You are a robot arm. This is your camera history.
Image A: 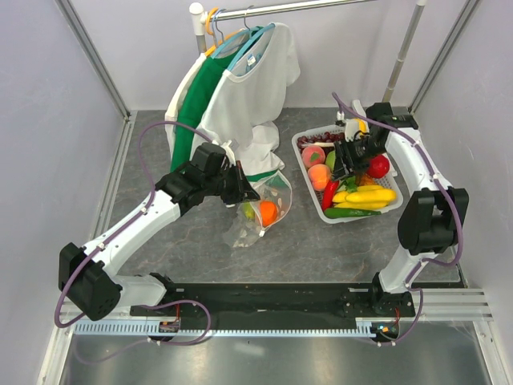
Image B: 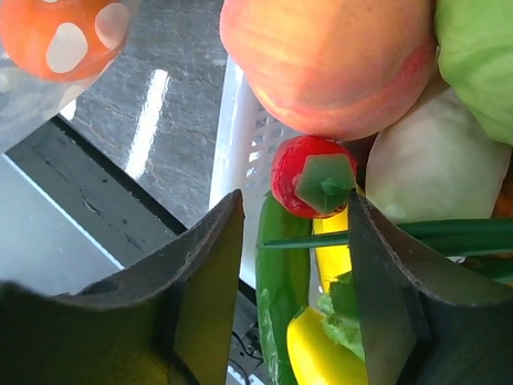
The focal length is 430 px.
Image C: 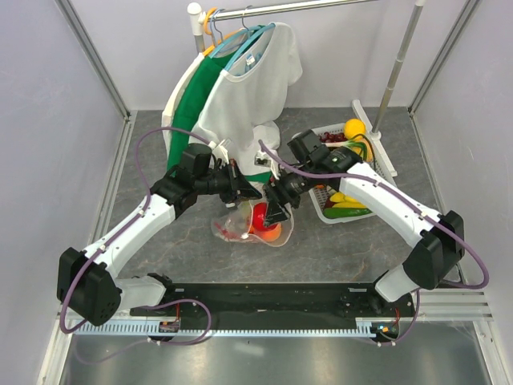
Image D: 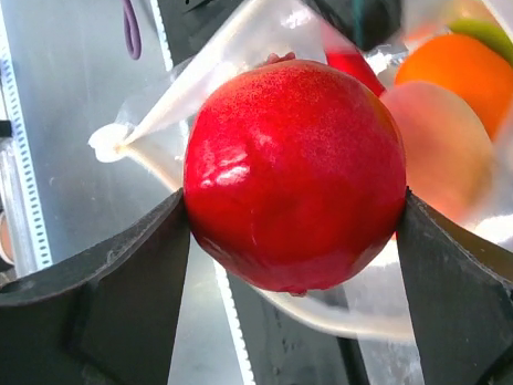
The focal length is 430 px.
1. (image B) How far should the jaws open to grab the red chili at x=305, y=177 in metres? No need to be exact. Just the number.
0.03
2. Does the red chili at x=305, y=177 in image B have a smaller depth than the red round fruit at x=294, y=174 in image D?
Nope
